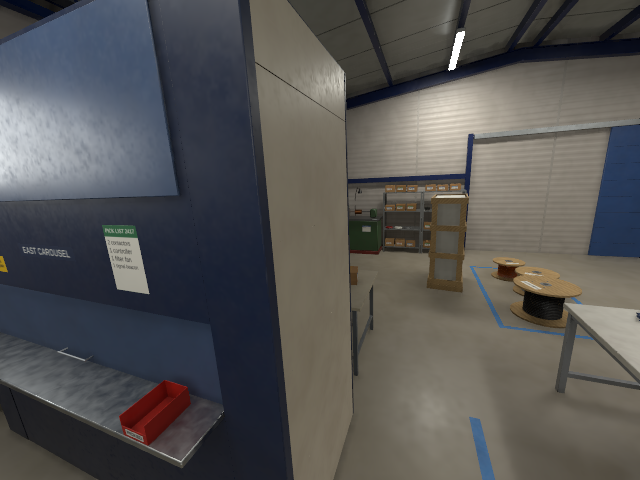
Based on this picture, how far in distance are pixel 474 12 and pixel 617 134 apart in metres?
3.805

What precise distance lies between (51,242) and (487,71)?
737.0cm

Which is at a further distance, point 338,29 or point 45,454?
point 338,29

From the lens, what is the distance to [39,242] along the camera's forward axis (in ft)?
4.433

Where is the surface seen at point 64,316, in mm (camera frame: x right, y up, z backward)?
(-1435, -430, -1481)

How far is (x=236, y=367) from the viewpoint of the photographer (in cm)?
102.7

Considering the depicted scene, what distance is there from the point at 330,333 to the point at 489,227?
6242 mm

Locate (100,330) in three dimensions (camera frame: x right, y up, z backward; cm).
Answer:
(-114.7, -47.3, -137.8)

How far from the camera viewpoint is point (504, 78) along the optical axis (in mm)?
5561

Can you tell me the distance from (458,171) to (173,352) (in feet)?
22.160

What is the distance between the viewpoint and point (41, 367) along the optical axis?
4.815 ft

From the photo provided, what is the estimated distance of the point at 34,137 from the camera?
1.145 m

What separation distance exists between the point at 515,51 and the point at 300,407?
730.9 cm

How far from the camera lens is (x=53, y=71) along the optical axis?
1008mm

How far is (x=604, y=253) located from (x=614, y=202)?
1068 millimetres

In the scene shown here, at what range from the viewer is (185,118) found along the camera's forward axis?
2.781ft

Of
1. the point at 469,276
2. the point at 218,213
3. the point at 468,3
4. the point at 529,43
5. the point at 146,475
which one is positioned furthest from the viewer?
the point at 529,43

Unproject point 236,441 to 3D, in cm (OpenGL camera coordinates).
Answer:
(-35.9, -86.5, -113.3)

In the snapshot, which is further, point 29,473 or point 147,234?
point 29,473

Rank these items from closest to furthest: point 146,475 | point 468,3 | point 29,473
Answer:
1. point 146,475
2. point 29,473
3. point 468,3

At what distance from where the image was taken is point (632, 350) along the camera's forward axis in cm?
158.3

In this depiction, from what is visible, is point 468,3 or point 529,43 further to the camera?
point 529,43

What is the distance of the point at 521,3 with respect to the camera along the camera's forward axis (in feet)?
13.133
